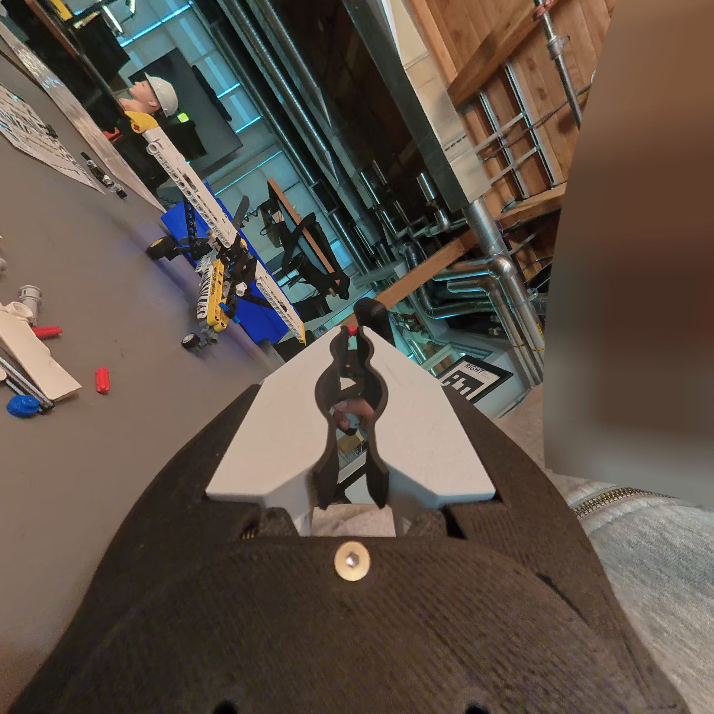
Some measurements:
nearest pick (point [401, 12], point [299, 90]): point [401, 12]
relative depth point [25, 133] wrt point [313, 562] (inches): 8.5
which farther point [256, 277] vs point [473, 49]: point [473, 49]
camera-to-point [256, 596] distance (inches): 1.8
distance between point [299, 90] and point [401, 12] (inches): 126.2
